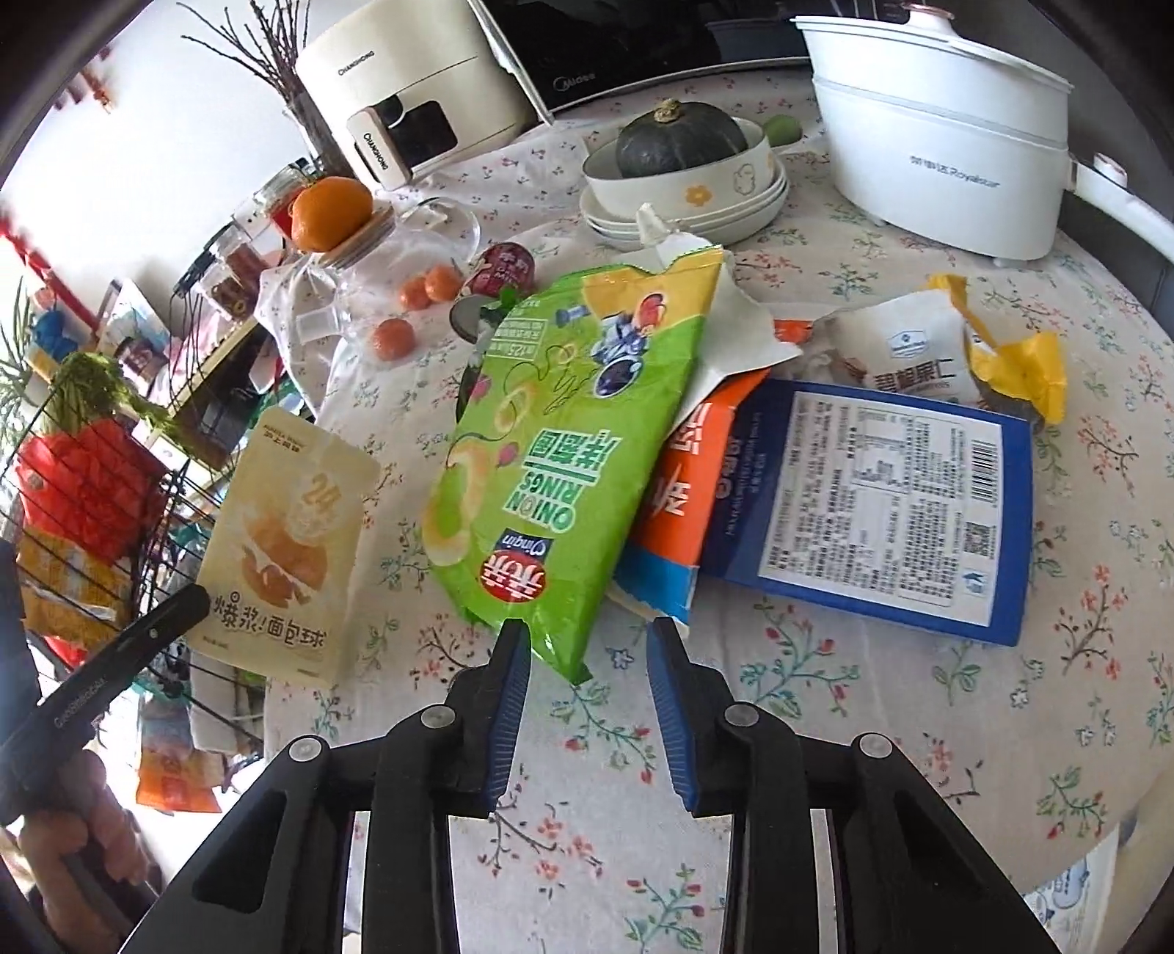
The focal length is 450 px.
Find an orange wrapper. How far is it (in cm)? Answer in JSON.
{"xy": [672, 506], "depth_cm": 15.3}
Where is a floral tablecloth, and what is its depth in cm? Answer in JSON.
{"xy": [844, 705], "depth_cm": 13.9}
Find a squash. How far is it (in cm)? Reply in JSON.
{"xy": [680, 141], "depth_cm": 22.0}
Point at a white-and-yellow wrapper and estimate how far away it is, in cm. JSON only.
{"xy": [918, 352], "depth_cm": 15.1}
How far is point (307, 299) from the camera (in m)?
0.496
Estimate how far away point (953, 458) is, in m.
0.128
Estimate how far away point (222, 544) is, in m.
0.178
